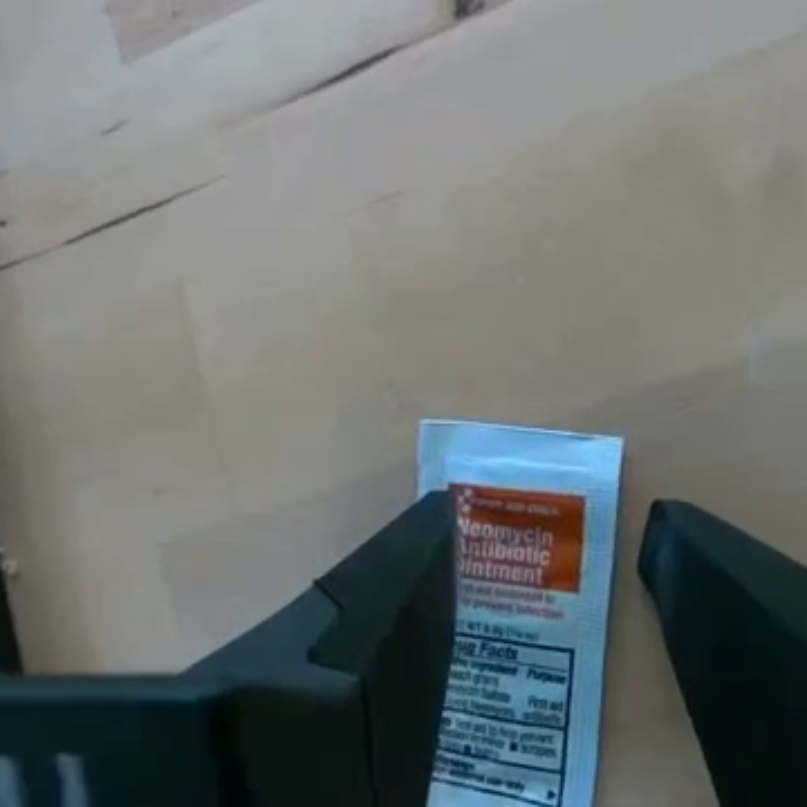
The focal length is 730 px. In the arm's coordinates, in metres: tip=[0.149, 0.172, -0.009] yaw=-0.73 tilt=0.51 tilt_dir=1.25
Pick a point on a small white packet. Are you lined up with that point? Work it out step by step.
Small white packet: pixel (532, 480)
Spot straight below the gripper: (566, 536)
Gap right in the image ≈ -0.005 m
Gap up in the image ≈ 0.008 m
Image right, in the arm's axes = (cos(yaw), sin(yaw)) = (cos(-0.73), sin(-0.73)) = (0.745, -0.667)
Image up, in the arm's axes = (-sin(yaw), cos(yaw)) = (0.667, 0.745)
Move = gap right × image right + gap up × image up = -0.005 × (0.745, -0.667) + 0.008 × (0.667, 0.745) = (0.002, 0.009) m
New position = tip + move = (0.149, 0.172) + (0.002, 0.009) = (0.151, 0.181) m
Distance to move = √(0.002² + 0.009²) = 0.009 m
Lined up (within 0.02 m)? 0.009 < 0.02, so yes
